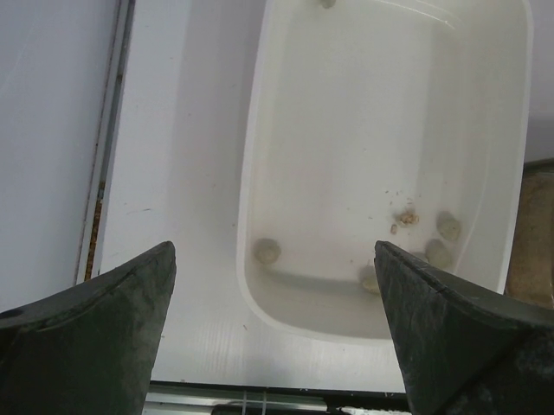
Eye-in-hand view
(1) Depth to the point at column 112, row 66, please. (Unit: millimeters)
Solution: 448 mm or so.
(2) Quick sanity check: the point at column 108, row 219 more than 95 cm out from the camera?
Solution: no
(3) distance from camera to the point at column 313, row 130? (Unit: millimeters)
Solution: 457 mm.
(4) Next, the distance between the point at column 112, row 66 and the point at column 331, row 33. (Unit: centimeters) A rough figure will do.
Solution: The distance is about 30 cm.
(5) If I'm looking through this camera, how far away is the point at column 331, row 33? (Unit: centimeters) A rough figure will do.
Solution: About 46 cm.
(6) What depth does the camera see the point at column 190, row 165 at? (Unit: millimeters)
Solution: Around 440 mm.
